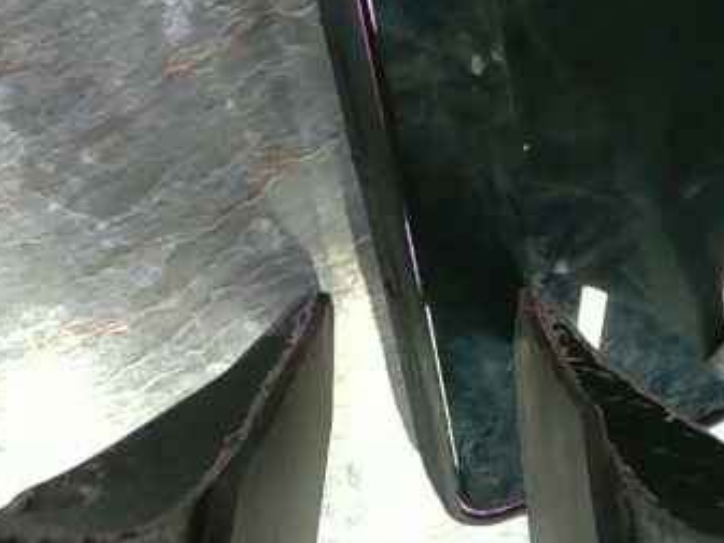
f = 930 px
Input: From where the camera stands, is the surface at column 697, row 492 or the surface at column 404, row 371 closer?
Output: surface at column 697, row 492
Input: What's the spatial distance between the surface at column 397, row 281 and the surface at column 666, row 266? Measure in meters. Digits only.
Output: 0.049
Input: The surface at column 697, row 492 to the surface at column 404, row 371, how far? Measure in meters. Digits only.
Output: 0.088
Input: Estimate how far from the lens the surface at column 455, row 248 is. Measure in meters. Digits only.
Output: 0.138
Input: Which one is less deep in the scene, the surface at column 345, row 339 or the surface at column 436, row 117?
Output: surface at column 436, row 117
